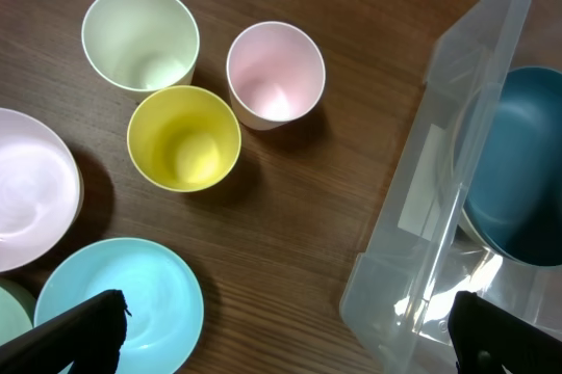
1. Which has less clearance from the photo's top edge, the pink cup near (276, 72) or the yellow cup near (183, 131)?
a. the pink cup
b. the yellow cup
a. the pink cup
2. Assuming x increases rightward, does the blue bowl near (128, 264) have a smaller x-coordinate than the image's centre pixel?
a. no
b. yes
b. yes
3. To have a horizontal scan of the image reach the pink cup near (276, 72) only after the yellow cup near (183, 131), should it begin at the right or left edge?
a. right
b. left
b. left
